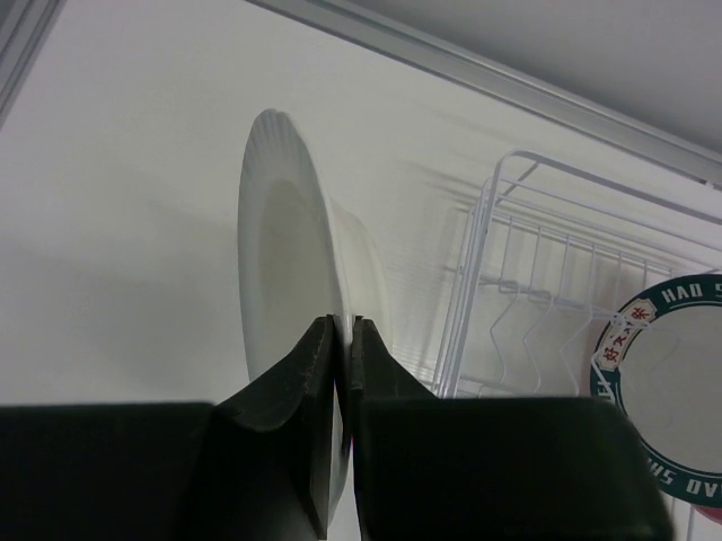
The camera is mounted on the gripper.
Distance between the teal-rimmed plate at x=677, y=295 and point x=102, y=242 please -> roughly 514 mm
